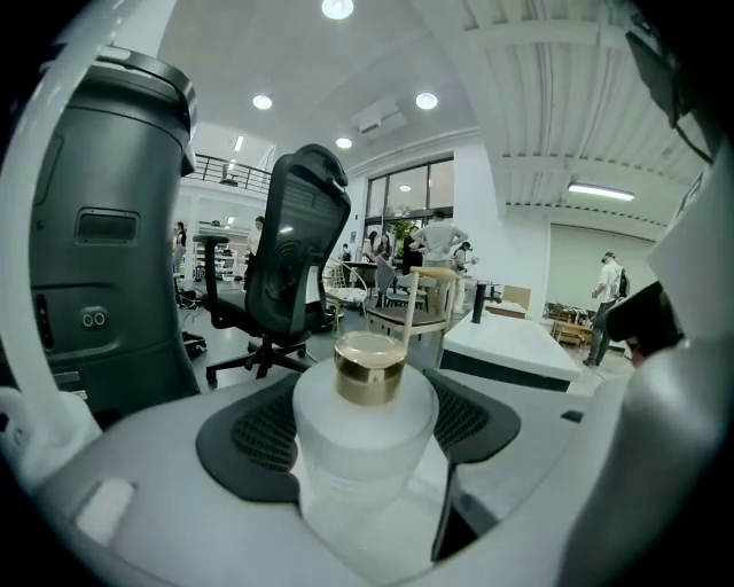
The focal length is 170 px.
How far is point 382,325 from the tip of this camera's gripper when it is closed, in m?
0.818

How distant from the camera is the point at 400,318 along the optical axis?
34.71 inches

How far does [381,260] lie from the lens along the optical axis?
1.659 meters

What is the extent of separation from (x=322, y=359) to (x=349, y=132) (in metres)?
6.244

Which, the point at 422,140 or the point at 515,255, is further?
the point at 422,140

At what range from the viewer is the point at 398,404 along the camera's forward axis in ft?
0.208

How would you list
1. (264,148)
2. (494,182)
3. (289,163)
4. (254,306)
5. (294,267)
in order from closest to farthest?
(289,163)
(254,306)
(294,267)
(494,182)
(264,148)

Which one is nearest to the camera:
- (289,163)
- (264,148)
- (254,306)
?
(289,163)

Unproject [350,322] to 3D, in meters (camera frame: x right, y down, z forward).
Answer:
(-0.193, 0.389, 2.130)

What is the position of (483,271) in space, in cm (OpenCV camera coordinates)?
(285.5, -49.7, 373.6)

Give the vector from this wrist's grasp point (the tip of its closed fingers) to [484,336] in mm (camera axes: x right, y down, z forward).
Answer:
(405, 103, 415)

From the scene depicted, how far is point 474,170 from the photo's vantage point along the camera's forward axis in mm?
3550

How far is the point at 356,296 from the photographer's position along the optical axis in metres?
1.164

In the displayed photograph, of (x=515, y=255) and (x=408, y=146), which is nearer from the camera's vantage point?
(x=515, y=255)

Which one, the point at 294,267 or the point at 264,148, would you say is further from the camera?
the point at 264,148

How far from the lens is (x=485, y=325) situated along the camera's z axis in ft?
2.234

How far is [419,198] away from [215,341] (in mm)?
5785

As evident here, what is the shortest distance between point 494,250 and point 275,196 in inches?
181.82

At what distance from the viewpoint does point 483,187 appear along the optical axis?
3.497 meters

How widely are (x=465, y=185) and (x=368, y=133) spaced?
3.356 meters

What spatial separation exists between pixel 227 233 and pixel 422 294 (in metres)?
5.161

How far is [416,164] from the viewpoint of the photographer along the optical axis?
470.8cm

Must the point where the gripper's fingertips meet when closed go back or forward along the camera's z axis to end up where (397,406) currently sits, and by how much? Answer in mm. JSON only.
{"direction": "back", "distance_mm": 47}

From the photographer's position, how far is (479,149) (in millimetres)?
3345

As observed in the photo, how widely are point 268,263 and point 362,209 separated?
6.115 metres

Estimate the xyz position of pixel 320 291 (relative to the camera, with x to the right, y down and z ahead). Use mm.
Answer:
(-216, 1, 809)

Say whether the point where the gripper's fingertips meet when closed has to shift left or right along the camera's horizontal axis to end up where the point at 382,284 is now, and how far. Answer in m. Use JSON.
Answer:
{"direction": "right", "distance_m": 0.173}
